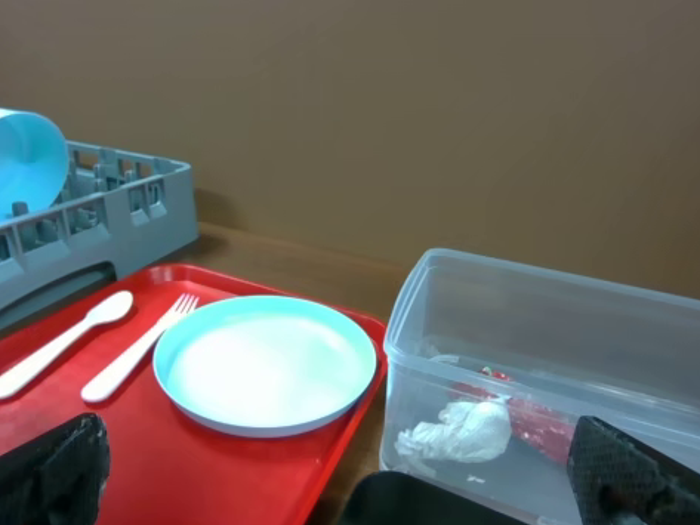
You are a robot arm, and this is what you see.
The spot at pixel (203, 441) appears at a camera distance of 329 millimeters.
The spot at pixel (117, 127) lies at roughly 707 millimeters from the camera.
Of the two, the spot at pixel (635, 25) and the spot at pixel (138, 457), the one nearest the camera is the spot at pixel (138, 457).
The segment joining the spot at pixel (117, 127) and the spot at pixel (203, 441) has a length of 556 millimeters.
